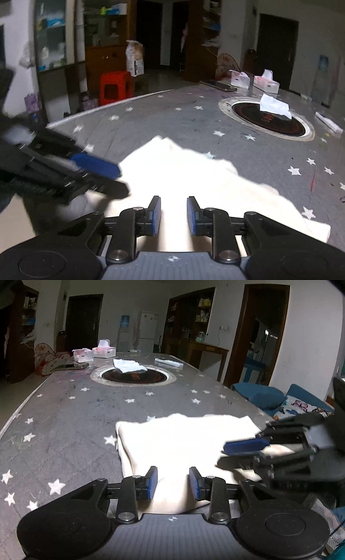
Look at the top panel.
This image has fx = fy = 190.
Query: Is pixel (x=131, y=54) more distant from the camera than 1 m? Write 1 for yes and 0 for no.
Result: 1
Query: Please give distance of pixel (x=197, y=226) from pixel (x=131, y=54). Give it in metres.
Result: 2.37 m
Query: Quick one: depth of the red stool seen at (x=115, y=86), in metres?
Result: 1.96 m
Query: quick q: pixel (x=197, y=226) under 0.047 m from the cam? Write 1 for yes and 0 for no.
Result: 0
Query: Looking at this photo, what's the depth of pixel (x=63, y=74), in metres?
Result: 1.67 m
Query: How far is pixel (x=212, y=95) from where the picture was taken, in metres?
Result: 0.63 m
